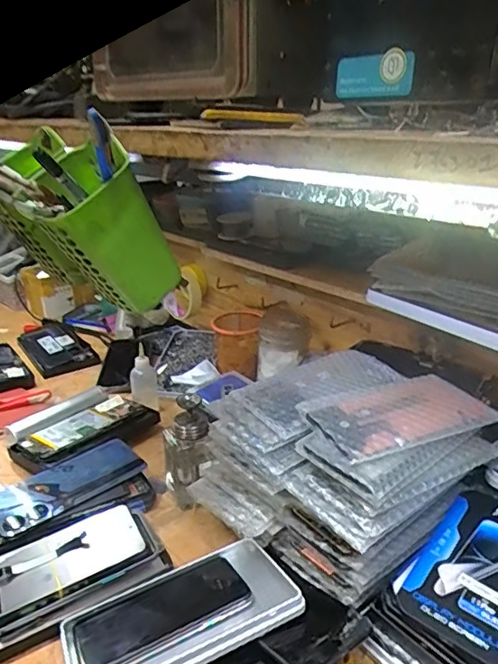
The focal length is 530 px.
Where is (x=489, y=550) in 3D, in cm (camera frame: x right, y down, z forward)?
(20.3, 18.4, 44.9)

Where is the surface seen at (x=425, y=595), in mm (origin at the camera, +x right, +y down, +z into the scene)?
(138, 206, 416)

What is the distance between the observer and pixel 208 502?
0.517m

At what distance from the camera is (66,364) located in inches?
33.93

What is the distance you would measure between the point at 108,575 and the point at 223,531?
124 mm

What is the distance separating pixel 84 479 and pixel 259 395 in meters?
0.224

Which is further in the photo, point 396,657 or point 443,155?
point 396,657

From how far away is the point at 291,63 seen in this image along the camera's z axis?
0.410 metres

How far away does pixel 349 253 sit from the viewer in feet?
2.306

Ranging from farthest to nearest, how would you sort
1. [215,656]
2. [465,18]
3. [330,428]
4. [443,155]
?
[330,428]
[215,656]
[465,18]
[443,155]

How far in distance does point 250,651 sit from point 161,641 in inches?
2.69

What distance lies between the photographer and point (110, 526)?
51.4cm

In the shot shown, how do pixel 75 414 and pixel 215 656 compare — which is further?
pixel 75 414

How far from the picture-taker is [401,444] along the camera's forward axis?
445 mm

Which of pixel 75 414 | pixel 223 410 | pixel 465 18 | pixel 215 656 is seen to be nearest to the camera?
pixel 465 18

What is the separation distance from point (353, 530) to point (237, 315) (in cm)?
48.4

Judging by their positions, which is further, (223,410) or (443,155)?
(223,410)

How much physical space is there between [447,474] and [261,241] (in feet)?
1.378

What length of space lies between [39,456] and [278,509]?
304 millimetres

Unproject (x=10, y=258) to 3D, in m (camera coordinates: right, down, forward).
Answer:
(-0.502, -0.155, 1.122)

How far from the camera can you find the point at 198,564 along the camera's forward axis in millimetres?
489

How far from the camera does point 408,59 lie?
33.2cm

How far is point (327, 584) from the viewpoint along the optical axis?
0.459 meters
